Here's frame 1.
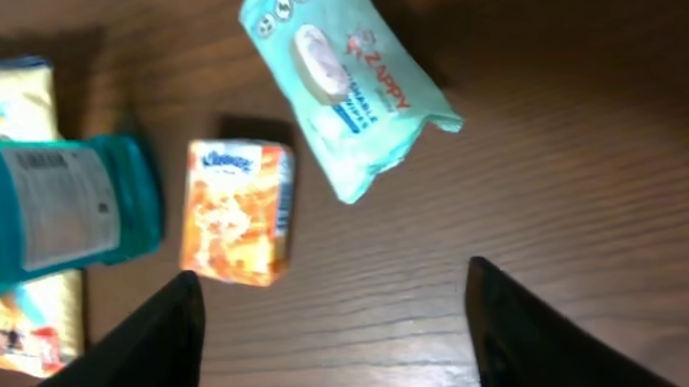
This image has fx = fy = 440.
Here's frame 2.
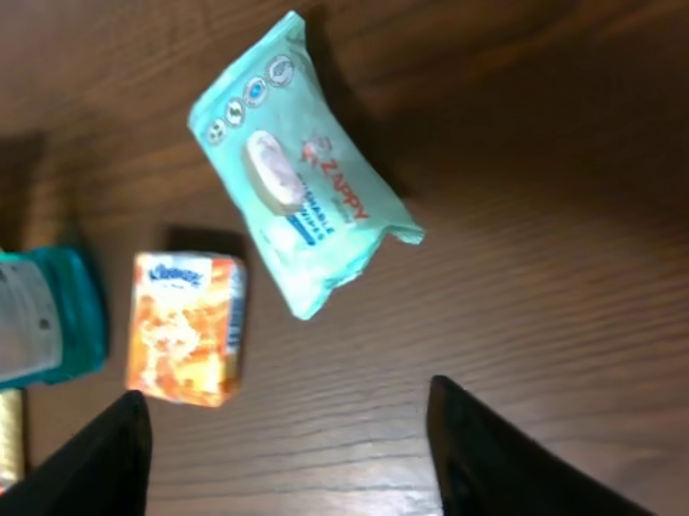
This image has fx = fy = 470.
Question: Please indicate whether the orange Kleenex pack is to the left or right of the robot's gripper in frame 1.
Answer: left

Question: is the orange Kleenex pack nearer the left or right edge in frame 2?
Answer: left

